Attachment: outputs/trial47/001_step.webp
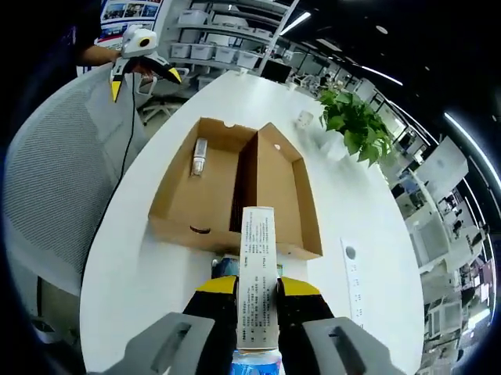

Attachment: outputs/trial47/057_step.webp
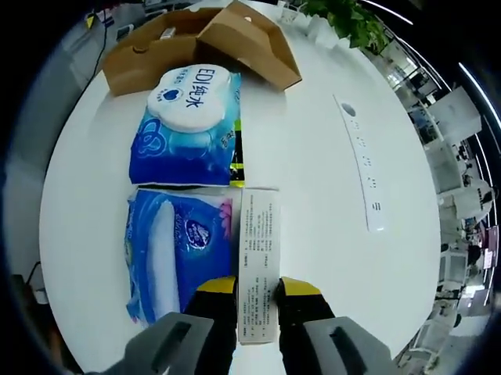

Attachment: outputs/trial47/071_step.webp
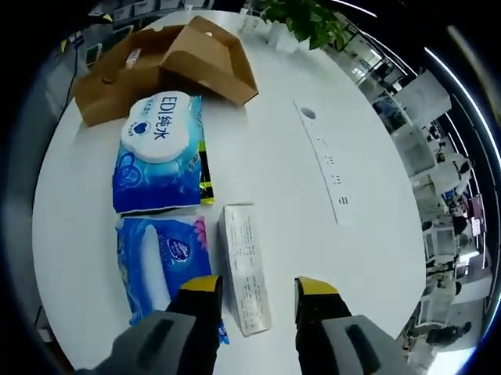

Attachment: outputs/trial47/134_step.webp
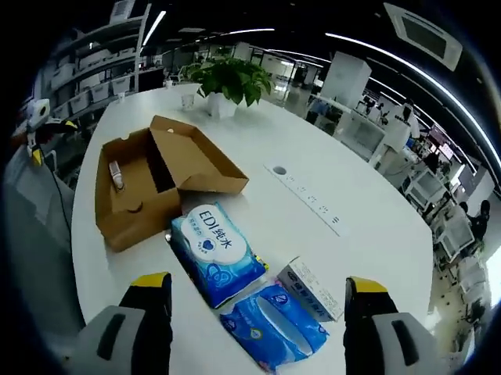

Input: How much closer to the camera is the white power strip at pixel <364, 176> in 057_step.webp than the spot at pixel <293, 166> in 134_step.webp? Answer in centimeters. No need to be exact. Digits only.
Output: 27
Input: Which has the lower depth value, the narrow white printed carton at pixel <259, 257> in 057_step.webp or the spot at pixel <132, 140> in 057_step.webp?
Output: narrow white printed carton at pixel <259, 257> in 057_step.webp
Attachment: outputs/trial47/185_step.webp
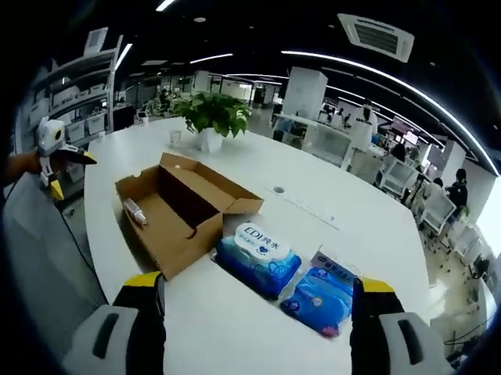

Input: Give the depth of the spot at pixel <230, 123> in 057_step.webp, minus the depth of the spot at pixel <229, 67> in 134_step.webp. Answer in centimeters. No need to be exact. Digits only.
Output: -34
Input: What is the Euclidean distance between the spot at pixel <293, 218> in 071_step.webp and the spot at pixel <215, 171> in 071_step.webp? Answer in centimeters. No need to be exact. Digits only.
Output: 13
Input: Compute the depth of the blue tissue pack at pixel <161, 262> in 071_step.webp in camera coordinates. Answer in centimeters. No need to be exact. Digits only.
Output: 11
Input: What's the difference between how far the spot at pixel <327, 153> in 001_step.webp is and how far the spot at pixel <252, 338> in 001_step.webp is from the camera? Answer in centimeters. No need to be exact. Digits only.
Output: 56
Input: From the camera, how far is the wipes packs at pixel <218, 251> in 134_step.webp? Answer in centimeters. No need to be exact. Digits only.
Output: 20
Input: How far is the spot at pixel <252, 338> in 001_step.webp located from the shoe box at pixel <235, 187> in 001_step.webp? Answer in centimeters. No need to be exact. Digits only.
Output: 32
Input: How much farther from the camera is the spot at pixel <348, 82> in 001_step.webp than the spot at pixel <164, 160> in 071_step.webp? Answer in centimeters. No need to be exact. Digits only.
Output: 445
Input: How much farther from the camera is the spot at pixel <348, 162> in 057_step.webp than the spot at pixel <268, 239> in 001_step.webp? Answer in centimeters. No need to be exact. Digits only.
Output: 11
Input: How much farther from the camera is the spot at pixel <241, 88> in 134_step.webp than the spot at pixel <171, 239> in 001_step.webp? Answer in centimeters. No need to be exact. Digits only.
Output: 33
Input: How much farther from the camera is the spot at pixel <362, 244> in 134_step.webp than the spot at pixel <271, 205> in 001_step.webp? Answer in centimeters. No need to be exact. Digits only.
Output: 7
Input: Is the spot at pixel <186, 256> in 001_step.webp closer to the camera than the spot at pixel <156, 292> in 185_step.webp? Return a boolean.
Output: False
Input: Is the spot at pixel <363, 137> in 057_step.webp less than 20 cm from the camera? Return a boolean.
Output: False
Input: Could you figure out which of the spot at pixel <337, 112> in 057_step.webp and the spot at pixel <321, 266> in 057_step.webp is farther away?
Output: spot at pixel <337, 112> in 057_step.webp
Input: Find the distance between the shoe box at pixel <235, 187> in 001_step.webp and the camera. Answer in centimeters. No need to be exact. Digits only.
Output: 37
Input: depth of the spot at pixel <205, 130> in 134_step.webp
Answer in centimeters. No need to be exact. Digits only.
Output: 57
